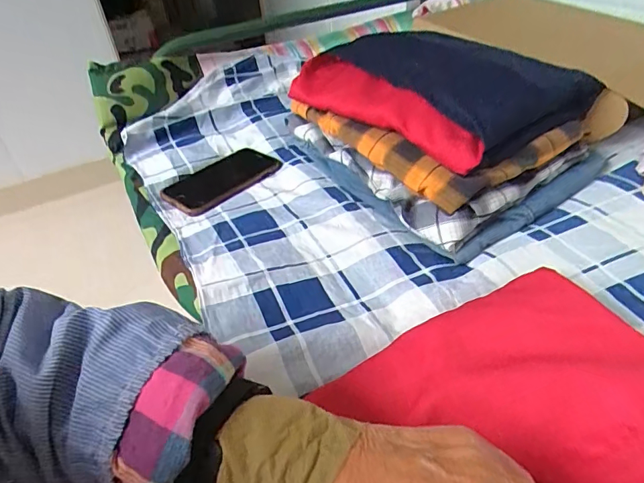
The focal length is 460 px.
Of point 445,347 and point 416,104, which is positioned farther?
point 416,104

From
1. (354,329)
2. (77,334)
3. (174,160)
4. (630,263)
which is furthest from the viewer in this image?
(174,160)

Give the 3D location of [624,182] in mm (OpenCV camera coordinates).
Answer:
(376, -74, 573)

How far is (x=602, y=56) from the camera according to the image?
1.137 meters

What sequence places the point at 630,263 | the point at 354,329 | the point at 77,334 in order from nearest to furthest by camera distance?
1. the point at 77,334
2. the point at 354,329
3. the point at 630,263

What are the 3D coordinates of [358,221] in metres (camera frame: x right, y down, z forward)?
(0.043, -0.023, 0.546)

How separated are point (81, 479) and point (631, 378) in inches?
12.99

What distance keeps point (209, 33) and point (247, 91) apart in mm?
115

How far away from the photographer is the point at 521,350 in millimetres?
337

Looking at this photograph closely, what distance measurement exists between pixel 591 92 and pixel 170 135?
2.052 ft

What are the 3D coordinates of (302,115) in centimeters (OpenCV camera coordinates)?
(-2.8, -18.2, 66.3)

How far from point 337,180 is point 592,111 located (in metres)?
0.343

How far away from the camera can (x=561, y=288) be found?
0.398 metres

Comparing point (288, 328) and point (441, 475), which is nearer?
point (441, 475)

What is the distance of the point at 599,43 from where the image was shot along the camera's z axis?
3.664 feet

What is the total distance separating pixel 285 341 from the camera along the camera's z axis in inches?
15.85

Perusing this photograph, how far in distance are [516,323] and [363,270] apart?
16.6cm

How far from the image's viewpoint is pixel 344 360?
393 mm

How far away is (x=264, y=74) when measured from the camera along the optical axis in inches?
34.63

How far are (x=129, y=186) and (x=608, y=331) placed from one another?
2.055ft

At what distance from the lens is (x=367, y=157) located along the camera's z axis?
21.80 inches

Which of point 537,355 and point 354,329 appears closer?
point 537,355

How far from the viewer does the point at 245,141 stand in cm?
73.5
